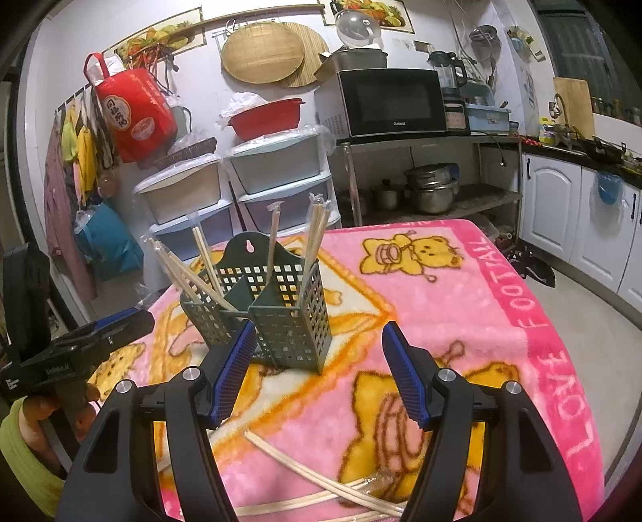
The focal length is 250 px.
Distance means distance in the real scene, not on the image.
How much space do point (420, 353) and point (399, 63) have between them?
5.021ft

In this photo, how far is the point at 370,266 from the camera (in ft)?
1.57

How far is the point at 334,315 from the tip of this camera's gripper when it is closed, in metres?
0.25

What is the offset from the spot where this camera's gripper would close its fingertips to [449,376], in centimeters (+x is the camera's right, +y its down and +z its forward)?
(4.6, 0.4, -5.7)

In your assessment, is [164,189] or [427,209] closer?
[164,189]

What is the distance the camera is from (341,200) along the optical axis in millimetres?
1114

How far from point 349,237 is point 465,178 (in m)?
1.31

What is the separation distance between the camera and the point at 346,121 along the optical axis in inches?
29.87

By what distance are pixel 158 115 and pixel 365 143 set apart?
808 millimetres

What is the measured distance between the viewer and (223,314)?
273mm

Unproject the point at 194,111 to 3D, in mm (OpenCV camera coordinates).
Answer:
(-569, -700, 865)

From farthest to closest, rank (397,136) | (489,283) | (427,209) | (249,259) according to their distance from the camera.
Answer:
1. (427,209)
2. (397,136)
3. (489,283)
4. (249,259)

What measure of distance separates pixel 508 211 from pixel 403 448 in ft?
5.38

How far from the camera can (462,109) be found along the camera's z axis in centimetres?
80.8

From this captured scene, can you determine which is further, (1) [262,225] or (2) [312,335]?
(1) [262,225]

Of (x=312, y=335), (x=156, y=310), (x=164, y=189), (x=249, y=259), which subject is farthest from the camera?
(x=164, y=189)

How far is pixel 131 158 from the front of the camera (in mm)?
739

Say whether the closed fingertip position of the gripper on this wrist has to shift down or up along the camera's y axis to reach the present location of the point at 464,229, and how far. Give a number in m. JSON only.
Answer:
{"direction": "up", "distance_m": 0.123}

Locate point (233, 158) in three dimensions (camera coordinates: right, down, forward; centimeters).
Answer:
(-28.3, -35.4, 73.5)

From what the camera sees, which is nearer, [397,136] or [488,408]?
[488,408]

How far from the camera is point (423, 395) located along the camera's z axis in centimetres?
6.9

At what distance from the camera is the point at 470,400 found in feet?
0.20

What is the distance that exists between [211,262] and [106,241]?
89.5 centimetres

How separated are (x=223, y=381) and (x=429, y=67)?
170.8cm

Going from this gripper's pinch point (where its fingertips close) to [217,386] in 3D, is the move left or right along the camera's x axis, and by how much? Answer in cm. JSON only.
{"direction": "left", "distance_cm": 3.7}

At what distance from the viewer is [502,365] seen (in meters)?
0.21

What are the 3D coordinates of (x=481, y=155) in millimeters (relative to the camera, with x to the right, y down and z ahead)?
(1139, -755, 1320)
